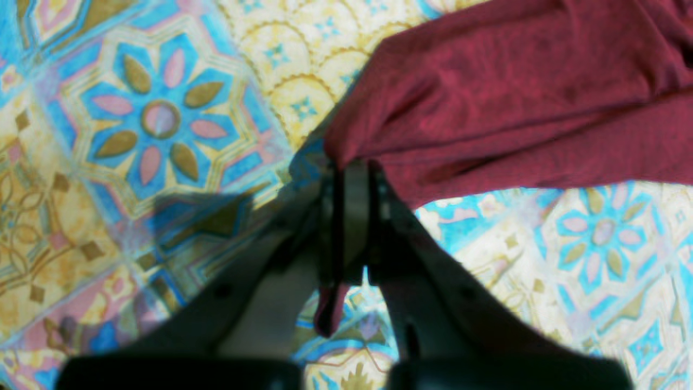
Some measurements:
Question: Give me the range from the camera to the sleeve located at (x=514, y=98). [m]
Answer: 0.151 meters

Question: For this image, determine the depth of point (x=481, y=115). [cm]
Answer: 14.7 centimeters

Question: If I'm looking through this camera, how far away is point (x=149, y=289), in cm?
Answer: 13.9 centimeters

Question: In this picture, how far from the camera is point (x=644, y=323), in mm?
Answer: 181 millimeters

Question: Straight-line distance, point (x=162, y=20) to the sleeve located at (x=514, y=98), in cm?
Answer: 17.7 centimeters

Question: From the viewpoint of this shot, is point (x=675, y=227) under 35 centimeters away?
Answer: yep

